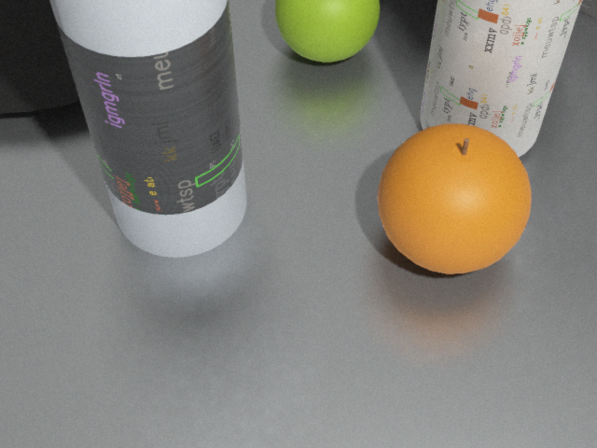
Where along the depth axis is the surface at (71, 92), counting from the camera?
1. 53.1 cm
2. 86.4 cm
Answer: 1.
Report the depth value at the surface at (219, 53).
1. 68.5 cm
2. 38.2 cm
Answer: 2.
In this picture, how far from the camera is the surface at (242, 297)?
1. 10.8 cm
2. 22.4 cm
3. 46.2 cm
Answer: 3.
